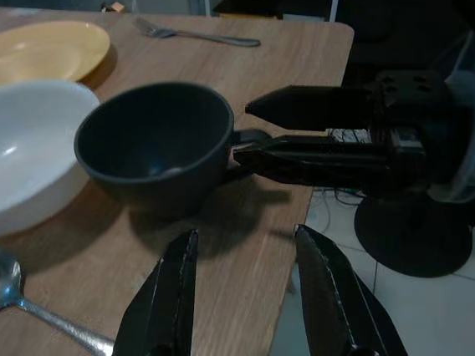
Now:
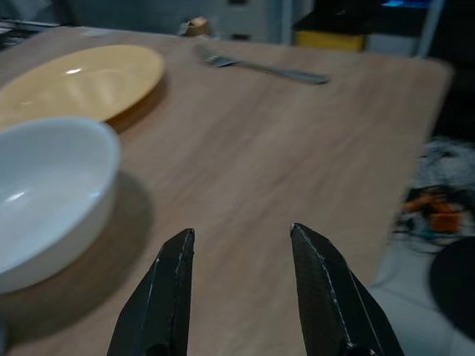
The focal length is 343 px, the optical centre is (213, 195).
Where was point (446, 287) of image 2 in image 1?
[368, 229]
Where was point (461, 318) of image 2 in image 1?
[381, 253]
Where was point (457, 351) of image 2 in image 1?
[380, 280]
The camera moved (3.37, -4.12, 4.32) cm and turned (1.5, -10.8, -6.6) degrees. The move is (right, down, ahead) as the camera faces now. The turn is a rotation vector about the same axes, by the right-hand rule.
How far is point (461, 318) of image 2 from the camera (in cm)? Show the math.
Match in image 1: (381, 253)
Lens distortion: small
Corrected for the turn = (381, 253) rotated by (-1.5, 10.8, 6.6) degrees = (462, 295)
Disparity in y = 295 - 318 = -23 px
Pixels from centre = 295 - 195 = 100 px
Depth = (focal length * move down - pixels from centre * move ahead) / disparity = (343 * (-4.12) - 100 * 4.32) / (-23) = (-1413.16 - 432) / (-23) = -1845.16 / (-23) = 80.2 cm
